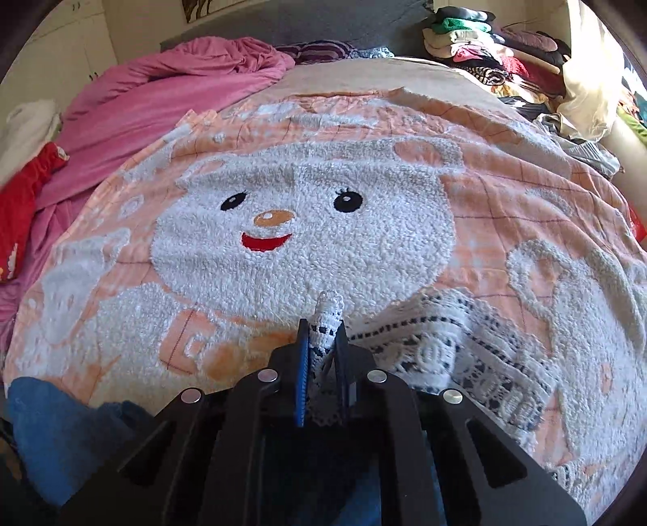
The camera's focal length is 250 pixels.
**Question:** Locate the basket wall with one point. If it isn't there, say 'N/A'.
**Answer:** N/A

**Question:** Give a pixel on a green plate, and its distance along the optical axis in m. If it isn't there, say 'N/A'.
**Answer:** N/A

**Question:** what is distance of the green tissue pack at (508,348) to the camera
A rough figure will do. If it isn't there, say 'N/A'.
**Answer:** N/A

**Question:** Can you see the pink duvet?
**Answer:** Yes

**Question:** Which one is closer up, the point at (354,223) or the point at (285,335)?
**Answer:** the point at (285,335)

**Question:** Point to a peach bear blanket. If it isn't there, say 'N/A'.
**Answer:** (303,202)

